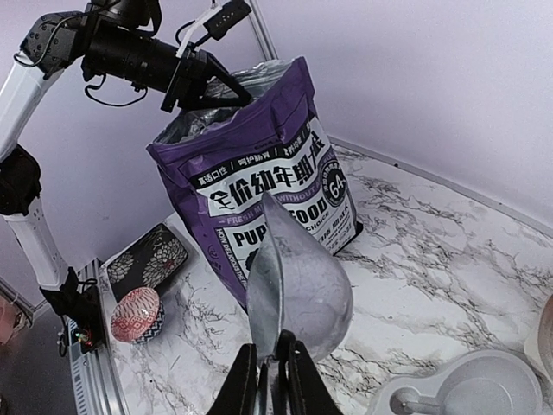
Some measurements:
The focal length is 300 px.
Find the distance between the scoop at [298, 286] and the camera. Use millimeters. 104 millimeters
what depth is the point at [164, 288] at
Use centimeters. 57.5 centimeters
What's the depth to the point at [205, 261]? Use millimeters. 598 millimeters
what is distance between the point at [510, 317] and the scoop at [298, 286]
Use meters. 0.391 meters
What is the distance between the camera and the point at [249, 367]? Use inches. 3.0 inches
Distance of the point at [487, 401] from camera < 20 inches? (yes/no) Yes
